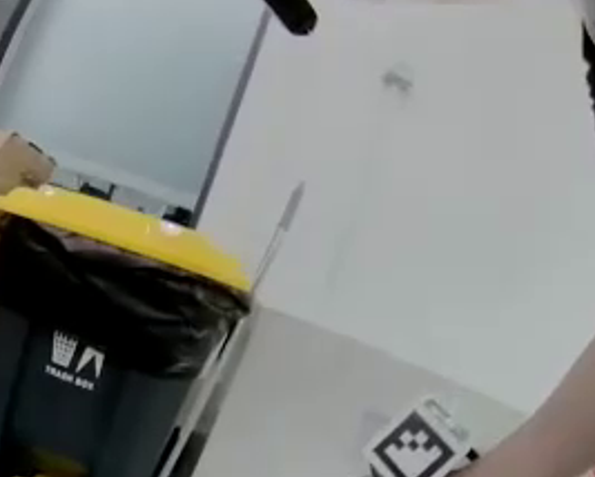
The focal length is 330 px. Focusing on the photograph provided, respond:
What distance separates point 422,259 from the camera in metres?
0.974

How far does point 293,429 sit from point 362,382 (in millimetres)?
162

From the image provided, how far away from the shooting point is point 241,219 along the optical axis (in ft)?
2.642

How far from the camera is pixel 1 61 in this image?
3.056ft

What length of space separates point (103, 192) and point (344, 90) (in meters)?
0.844

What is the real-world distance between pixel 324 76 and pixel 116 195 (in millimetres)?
764

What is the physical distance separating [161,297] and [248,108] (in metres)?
0.607

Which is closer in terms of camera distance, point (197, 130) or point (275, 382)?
point (275, 382)

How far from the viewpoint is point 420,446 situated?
0.862ft

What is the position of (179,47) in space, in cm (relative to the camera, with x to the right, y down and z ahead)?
(-36.7, -71.8, 117.8)

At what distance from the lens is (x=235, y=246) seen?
794 millimetres

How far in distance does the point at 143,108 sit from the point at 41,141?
39.3 cm

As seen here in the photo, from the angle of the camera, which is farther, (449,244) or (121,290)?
(449,244)

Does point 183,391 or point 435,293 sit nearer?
point 183,391

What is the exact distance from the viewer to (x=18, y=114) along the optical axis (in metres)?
0.979

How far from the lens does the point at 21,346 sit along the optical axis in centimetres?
32.8

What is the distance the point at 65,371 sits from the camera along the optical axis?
1.160 ft

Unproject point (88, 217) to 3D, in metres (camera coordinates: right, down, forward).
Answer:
(-0.240, -0.037, 0.354)

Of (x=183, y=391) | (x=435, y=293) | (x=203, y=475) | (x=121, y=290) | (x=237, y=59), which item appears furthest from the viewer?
(x=237, y=59)

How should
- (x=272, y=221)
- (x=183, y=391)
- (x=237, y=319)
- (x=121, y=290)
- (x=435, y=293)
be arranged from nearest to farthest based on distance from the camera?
(x=121, y=290), (x=183, y=391), (x=237, y=319), (x=272, y=221), (x=435, y=293)

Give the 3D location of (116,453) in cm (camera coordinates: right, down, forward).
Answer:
(-23.8, 30.6, 36.4)

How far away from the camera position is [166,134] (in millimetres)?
1128

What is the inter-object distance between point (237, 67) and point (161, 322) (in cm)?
111.5
